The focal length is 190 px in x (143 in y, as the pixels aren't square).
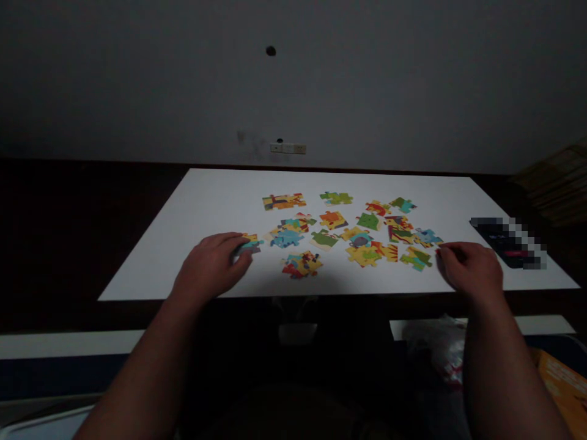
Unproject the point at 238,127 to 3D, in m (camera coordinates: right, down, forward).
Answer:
(-0.349, -0.797, 1.266)

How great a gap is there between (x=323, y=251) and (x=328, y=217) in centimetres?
11.2

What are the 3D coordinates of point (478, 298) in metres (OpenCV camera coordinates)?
(0.312, 0.176, 0.286)

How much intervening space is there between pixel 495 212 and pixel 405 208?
25.6 centimetres

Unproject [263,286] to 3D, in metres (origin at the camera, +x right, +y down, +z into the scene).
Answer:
(-0.050, 0.158, 0.347)

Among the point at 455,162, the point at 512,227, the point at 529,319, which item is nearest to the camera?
the point at 512,227

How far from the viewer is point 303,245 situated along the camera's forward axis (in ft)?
1.317

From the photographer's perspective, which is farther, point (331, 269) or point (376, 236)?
point (376, 236)

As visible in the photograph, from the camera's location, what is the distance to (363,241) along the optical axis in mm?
401

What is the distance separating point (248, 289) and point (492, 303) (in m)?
0.407

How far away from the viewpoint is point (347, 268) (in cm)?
36.3

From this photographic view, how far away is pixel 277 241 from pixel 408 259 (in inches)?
11.04

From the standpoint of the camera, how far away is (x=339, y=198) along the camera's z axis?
488mm

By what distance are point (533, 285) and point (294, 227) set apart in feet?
1.683

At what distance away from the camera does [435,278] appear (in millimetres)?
347

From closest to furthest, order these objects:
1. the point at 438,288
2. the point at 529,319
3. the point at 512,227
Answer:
the point at 438,288 < the point at 512,227 < the point at 529,319

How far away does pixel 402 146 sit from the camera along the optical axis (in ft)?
4.394

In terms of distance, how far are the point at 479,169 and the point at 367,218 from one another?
160.7 centimetres

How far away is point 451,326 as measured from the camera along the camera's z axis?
0.481 meters

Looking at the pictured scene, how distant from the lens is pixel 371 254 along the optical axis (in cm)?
38.1

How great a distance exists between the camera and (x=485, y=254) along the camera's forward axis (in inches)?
12.65

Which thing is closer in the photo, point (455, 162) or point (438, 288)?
point (438, 288)

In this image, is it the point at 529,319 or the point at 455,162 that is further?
the point at 455,162
